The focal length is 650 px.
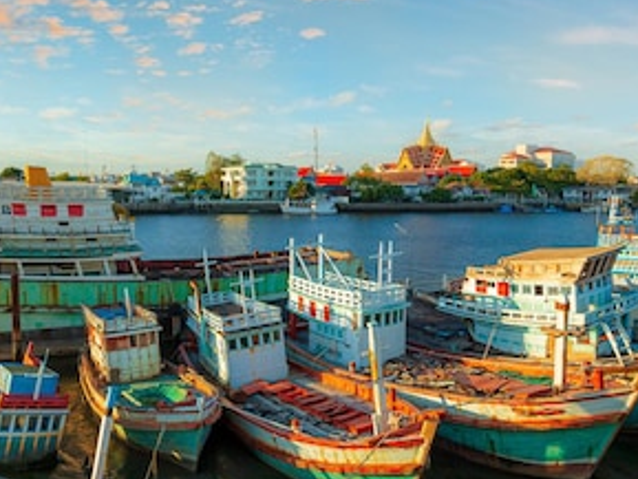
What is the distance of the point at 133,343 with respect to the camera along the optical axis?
89.6 ft

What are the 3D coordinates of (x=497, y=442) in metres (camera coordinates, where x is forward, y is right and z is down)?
(22.57, 6.05, 6.94)

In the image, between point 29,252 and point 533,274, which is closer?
point 533,274

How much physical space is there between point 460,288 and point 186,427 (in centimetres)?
1784

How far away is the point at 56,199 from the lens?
3852 centimetres

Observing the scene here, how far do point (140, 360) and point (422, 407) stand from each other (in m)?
12.0

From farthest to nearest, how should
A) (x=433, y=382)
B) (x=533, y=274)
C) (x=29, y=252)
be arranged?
(x=29, y=252) > (x=533, y=274) > (x=433, y=382)

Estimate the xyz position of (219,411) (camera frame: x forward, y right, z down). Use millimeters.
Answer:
(23707, -3651, 6300)

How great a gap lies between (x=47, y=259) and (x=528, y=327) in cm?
2665

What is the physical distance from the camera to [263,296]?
133 ft

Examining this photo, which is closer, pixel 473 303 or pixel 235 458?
pixel 235 458

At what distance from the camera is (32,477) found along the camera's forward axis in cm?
2216

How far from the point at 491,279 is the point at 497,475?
10.3 meters

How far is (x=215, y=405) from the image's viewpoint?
23382 millimetres

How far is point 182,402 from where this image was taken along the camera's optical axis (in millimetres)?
23398

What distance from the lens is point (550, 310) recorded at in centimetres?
2916

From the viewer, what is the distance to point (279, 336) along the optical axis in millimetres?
26850

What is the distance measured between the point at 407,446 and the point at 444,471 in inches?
211

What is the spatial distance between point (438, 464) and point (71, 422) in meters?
15.4

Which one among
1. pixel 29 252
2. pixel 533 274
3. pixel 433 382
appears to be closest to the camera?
pixel 433 382

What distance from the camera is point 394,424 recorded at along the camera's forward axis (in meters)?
20.5

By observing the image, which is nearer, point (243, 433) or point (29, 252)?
point (243, 433)

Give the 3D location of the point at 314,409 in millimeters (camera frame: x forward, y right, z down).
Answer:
(23503, -195, 6132)
